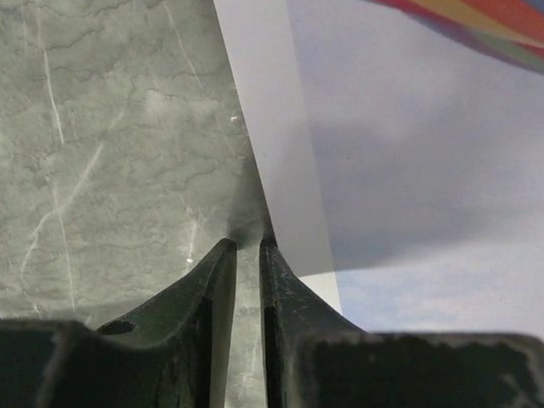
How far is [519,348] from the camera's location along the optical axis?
0.110ft

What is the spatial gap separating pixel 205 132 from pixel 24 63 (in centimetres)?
5.8

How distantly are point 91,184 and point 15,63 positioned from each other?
0.045 metres

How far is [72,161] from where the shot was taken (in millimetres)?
146

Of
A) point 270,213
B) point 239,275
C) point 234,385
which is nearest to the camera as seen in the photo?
point 270,213

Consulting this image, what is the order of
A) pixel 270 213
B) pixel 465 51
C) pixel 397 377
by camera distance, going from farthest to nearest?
pixel 270 213
pixel 465 51
pixel 397 377

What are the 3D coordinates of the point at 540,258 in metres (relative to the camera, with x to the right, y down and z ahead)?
(0.080, 0.016, 0.130)

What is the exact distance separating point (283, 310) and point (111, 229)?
0.102 m

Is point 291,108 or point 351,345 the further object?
point 291,108

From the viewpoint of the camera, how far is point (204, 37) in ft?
0.362

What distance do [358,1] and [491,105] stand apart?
0.041m

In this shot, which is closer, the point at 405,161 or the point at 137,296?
the point at 405,161

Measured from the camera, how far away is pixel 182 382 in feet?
0.192

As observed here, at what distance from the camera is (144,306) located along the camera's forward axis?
0.088m

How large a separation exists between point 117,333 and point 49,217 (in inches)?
4.58

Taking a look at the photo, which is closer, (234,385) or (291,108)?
(291,108)

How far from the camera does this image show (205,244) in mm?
157

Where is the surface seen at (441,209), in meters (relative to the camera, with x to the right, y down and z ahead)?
(0.049, 0.002, 0.126)

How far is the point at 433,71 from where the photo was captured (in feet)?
0.338

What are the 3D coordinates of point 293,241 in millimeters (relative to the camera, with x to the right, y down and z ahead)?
(7, 13, 145)

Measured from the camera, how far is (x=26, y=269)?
0.192 meters

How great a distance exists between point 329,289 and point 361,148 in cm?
5.9

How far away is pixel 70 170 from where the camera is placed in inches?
5.85
